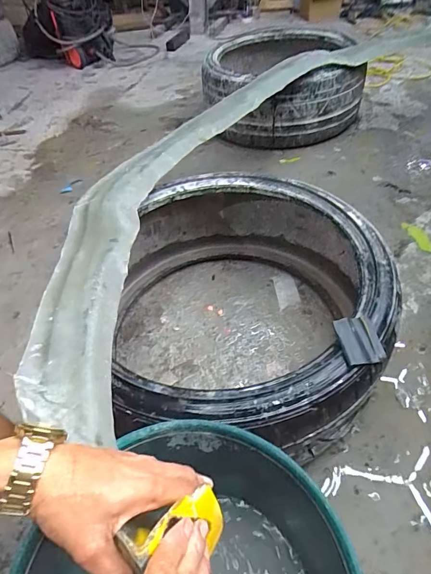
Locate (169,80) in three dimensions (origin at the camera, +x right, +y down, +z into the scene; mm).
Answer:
(-273, -1217, 2213)

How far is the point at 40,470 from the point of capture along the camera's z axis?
0.26 m

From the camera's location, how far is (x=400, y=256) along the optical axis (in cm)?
101.7

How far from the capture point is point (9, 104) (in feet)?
6.94

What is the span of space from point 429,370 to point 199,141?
2.495ft

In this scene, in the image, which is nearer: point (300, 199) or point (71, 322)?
point (71, 322)

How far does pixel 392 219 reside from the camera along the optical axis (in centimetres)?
113.6

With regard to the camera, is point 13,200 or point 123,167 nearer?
point 123,167

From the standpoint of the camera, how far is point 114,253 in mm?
671

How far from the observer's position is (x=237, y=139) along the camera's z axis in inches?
59.58

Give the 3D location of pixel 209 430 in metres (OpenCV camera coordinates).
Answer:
(-0.006, 0.164, 0.428)

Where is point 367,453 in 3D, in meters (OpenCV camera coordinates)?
(0.275, 0.302, 0.683)

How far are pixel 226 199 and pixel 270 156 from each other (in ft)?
1.89

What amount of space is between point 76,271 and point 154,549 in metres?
0.47

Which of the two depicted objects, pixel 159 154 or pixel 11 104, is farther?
pixel 11 104

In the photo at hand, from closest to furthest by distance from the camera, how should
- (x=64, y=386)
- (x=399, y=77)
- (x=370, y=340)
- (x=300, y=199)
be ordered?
(x=64, y=386)
(x=370, y=340)
(x=300, y=199)
(x=399, y=77)

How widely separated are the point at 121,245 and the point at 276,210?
0.45m

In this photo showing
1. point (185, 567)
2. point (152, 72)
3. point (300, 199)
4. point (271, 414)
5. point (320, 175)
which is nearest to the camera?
point (185, 567)

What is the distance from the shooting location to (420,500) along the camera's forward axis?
2.059 ft

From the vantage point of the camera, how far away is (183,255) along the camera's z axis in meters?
1.05

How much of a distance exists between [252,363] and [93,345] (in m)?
0.42

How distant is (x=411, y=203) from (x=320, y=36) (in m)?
0.96

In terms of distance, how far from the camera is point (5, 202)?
1.38 metres
